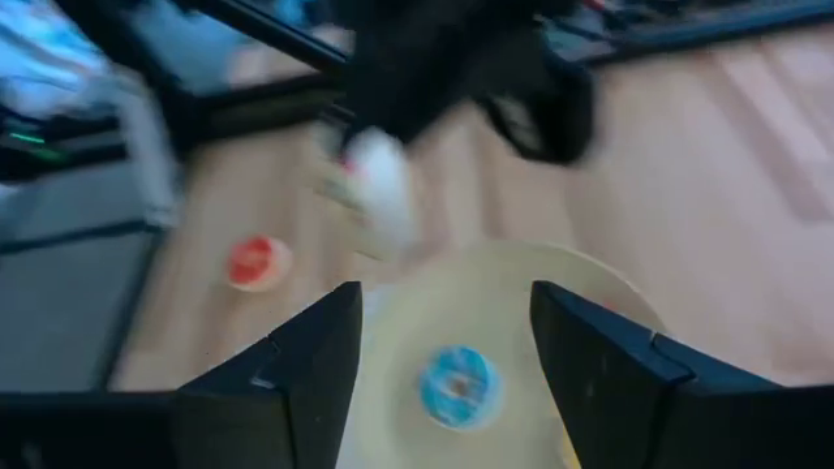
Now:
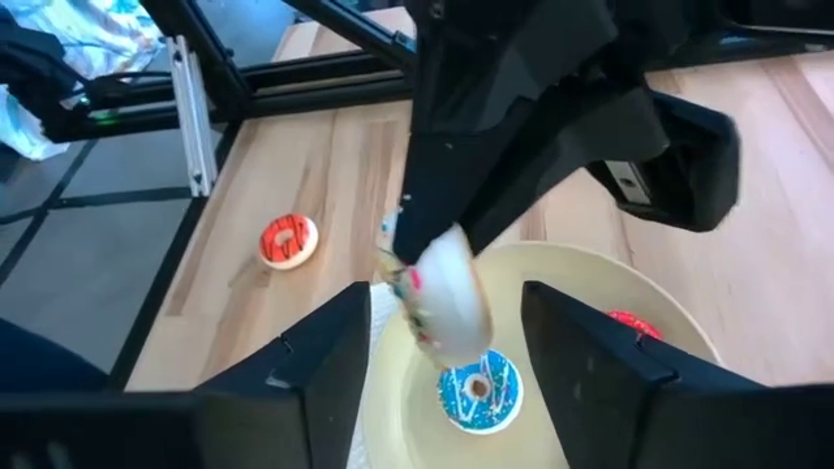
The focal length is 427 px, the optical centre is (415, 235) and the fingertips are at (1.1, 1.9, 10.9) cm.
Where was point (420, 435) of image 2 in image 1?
[404, 438]
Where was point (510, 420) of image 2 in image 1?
[490, 417]
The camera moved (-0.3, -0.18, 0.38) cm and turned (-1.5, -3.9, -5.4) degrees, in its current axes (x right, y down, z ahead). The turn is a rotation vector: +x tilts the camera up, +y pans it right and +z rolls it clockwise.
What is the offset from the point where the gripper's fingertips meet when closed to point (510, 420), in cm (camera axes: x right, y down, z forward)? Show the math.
In image 1: (490, 417)
Lens distortion: small
Without the rotation = (490, 417) rotated by (1.5, 3.9, 5.4) degrees = (502, 414)
Shift in x = 502 - 510 = -8 px, too small to triangulate
Depth ≈ 23.8 cm
Right of the camera = (x - centre x) * depth / focal length = (510 - 415) * 23.8 / 427 = 5.3 cm
Down from the camera = (y - centre y) * depth / focal length = (420 - 235) * 23.8 / 427 = 10.3 cm
From the fingertips = (right, down, depth) - fingertips = (5.3, 10.3, 23.8) - (1.1, 1.9, 10.9) = (4.2, 8.4, 12.9) cm
If I closed now, would that point be between the fingertips? no
